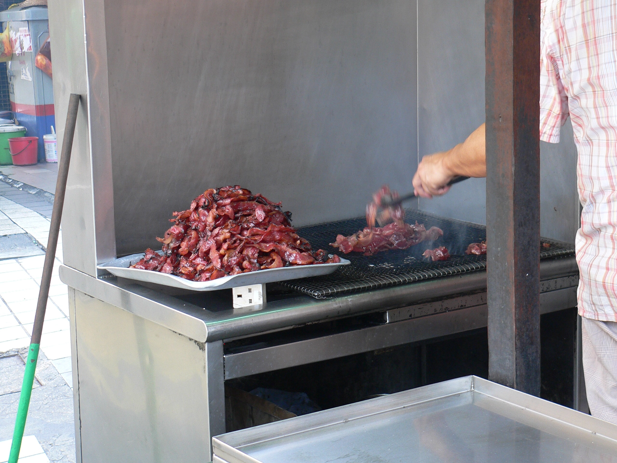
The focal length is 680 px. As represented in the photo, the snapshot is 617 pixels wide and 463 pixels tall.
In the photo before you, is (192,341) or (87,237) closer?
(192,341)

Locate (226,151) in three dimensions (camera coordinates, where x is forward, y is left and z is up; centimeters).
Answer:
(303, 37, 36)

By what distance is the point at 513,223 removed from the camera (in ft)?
4.72

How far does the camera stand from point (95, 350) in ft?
8.46

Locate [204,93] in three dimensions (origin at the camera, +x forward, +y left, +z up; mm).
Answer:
(2932, 452, 598)

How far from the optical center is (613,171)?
1.69m

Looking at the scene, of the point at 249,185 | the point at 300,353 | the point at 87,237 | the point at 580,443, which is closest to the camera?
the point at 580,443

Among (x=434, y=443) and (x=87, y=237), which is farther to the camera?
(x=87, y=237)

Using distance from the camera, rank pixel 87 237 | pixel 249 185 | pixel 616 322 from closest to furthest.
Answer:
pixel 616 322, pixel 87 237, pixel 249 185

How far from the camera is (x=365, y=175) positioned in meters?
3.52

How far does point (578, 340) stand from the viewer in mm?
2834

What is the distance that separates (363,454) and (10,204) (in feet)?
31.1

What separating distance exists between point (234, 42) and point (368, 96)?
2.67 ft

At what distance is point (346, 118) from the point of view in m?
3.43

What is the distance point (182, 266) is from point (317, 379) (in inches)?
47.3

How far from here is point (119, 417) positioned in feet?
8.07

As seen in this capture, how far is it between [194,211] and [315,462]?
1365 millimetres

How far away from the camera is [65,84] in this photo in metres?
2.53

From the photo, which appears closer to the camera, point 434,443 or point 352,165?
point 434,443

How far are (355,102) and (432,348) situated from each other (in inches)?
52.0

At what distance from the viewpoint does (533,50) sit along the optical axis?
4.57ft

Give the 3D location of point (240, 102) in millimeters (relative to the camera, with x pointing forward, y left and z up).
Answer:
(3055, 305, 580)

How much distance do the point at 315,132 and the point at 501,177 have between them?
1956 millimetres
